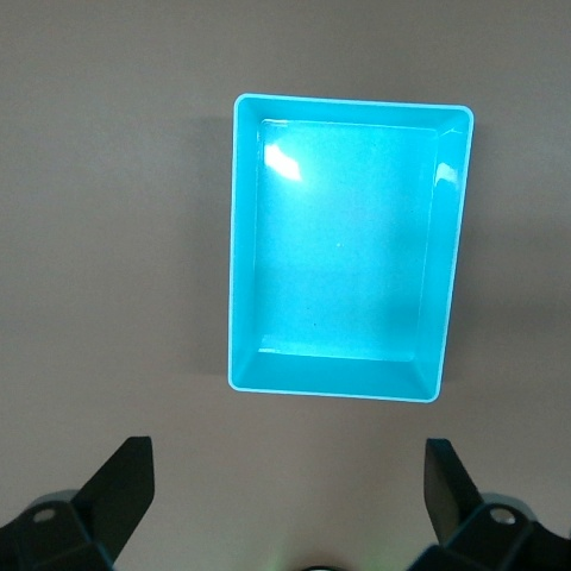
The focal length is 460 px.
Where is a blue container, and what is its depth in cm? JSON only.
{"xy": [339, 274], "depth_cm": 59.9}
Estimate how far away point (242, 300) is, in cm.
54.7
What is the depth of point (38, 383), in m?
0.64
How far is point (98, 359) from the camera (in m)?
0.63
